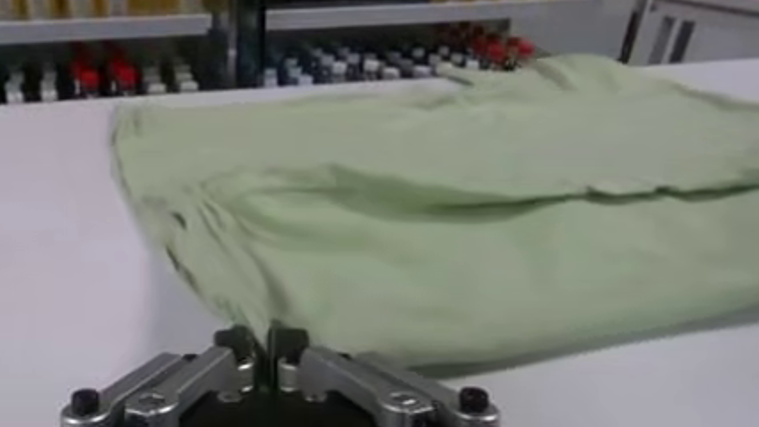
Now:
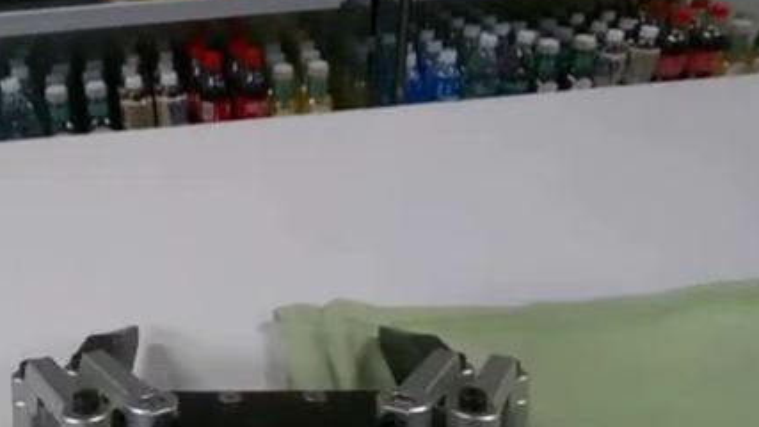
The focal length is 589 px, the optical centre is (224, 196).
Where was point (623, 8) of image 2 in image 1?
[455, 45]
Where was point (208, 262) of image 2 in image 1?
[4, 188]
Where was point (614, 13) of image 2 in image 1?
[447, 49]
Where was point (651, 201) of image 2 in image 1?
[348, 152]
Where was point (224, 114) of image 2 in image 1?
hidden
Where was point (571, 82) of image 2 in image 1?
hidden
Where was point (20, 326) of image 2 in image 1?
out of view
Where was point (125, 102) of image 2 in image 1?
hidden
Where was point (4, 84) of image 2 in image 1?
out of view
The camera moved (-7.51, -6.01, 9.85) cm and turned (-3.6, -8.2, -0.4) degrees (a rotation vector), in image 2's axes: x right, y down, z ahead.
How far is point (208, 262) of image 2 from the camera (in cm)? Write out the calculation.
In image 1: (4, 188)
Lens distortion: small
Without the rotation = (4, 188) rotated by (3.6, 8.2, 0.4) degrees = (96, 151)
Parallax in x = 96 - 208 = -112 px
Pixels from centre = 96 - 224 = -128 px
Depth = (focal length * move right - pixels from centre * move ahead) / parallax = (589 * (-7.51) - (-128) * 9.85) / (-112) = (-4423.39 - (-1260.8)) / (-112) = -3162.59 / (-112) = 28.2 cm
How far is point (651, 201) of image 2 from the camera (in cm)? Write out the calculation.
In image 1: (348, 152)
Lens distortion: small
Without the rotation = (348, 152) rotated by (3.6, 8.2, 0.4) degrees = (441, 113)
Parallax in x = 441 - 651 = -210 px
Pixels from centre = 441 - 224 = 217 px
Depth = (focal length * move right - pixels from centre * move ahead) / parallax = (589 * (-7.51) - 217 * 9.85) / (-210) = (-4423.39 - 2137.45) / (-210) = -6560.84 / (-210) = 31.2 cm
